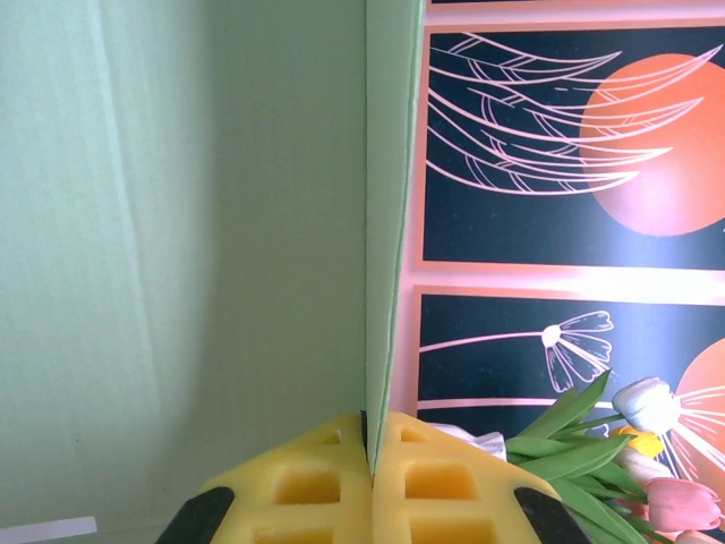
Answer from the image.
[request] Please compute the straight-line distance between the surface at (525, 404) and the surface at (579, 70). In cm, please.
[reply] 43.4
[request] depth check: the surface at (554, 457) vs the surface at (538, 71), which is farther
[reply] surface at (538, 71)
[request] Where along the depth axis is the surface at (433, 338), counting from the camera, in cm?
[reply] 57.9
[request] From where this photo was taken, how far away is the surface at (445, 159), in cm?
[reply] 58.8
